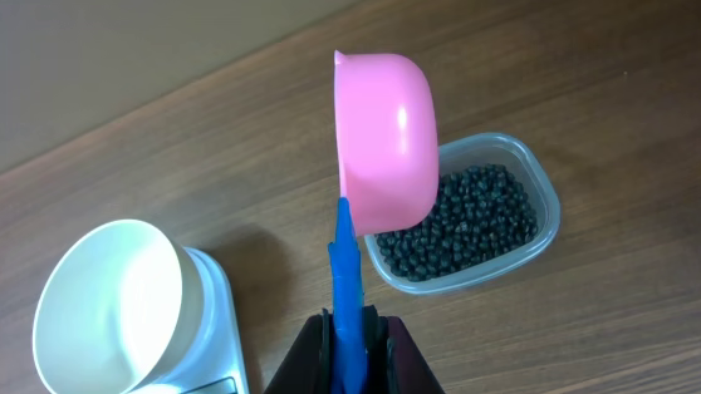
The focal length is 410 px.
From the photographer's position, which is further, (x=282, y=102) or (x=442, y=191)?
(x=282, y=102)

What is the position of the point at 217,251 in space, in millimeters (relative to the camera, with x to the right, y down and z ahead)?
(-157, 65, 487)

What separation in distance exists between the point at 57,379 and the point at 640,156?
1.919 feet

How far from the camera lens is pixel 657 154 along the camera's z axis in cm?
38.0

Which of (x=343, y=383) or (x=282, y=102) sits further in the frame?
(x=282, y=102)

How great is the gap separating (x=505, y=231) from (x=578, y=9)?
29.2 cm

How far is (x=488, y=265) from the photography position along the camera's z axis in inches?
12.65

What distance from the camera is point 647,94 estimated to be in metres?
0.40

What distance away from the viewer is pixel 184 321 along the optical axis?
366mm

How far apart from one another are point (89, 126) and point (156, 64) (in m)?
0.17

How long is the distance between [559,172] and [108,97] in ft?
1.96

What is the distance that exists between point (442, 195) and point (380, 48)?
23.8 centimetres

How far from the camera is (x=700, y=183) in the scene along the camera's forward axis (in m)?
0.36

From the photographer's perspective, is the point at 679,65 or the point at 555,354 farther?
the point at 679,65

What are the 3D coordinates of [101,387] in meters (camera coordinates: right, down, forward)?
(-0.233, 0.178, 0.385)

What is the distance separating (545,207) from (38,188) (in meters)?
0.69

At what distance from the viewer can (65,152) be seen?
2.057 feet

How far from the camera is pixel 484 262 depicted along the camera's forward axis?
0.32 m

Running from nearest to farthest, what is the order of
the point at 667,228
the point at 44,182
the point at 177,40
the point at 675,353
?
the point at 675,353 → the point at 667,228 → the point at 177,40 → the point at 44,182

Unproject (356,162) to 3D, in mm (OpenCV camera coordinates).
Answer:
(2, -11, 128)

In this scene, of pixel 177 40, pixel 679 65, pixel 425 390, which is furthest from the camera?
pixel 177 40

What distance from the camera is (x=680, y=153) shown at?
1.227 feet

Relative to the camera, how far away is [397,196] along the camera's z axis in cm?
13.2
